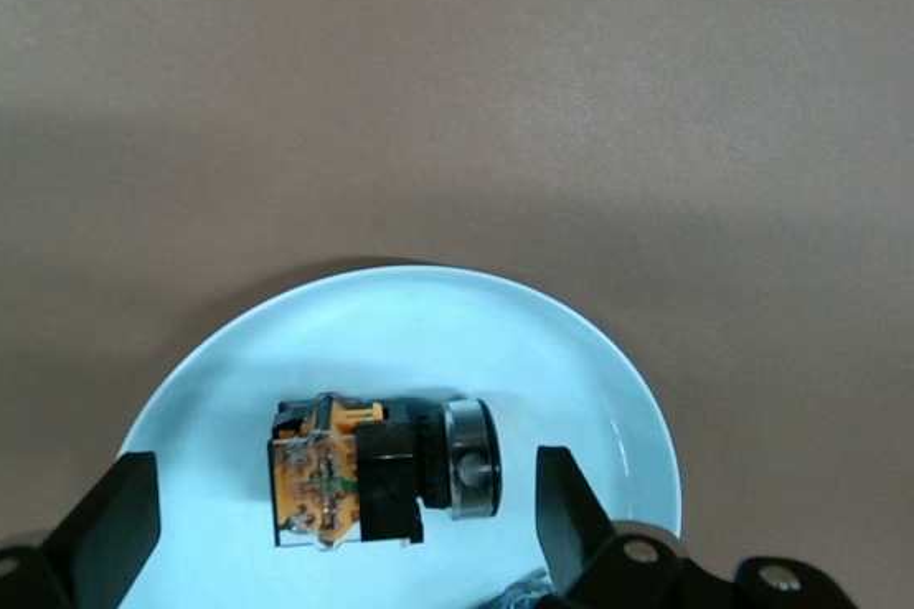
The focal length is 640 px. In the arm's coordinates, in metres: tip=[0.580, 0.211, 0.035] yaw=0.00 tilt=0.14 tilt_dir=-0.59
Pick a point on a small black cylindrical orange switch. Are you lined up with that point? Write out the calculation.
Small black cylindrical orange switch: at (375, 469)
Going straight down, the gripper lands at: (346, 419)
Error right in the image ≈ 0.007 m
Error up in the image ≈ -0.011 m
Image right, in the arm's axes = (cos(yaw), sin(yaw)) = (cos(0.00), sin(0.00)) = (1.000, 0.000)
Image up, in the arm's axes = (-sin(yaw), cos(yaw)) = (0.000, 1.000)
Move = error right * image right + error up * image up = 0.007 * (1.000, 0.000) + (-0.011) * (0.000, 1.000) = (0.007, -0.011) m
Target = tip + move = (0.580, 0.211) + (0.007, -0.011) = (0.587, 0.200) m
Distance to move = sqrt(0.007^2 + (-0.011)^2) = 0.013 m
Lined up (within 0.02 m)? 0.013 < 0.02, so yes
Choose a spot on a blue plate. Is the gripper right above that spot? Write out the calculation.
Blue plate: at (584, 362)
Going straight down, the gripper lands at: (346, 419)
Error right in the image ≈ 0.077 m
Error up in the image ≈ 0.008 m
Image right, in the arm's axes = (cos(yaw), sin(yaw)) = (cos(0.00), sin(0.00)) = (1.000, 0.000)
Image up, in the arm's axes = (-sin(yaw), cos(yaw)) = (0.000, 1.000)
Move = error right * image right + error up * image up = 0.077 * (1.000, 0.000) + 0.008 * (0.000, 1.000) = (0.077, 0.008) m
Target = tip + move = (0.580, 0.211) + (0.077, 0.008) = (0.657, 0.219) m
Distance to move = sqrt(0.077^2 + 0.008^2) = 0.077 m
Lined up (within 0.02 m)? 0.077 >= 0.02, so no
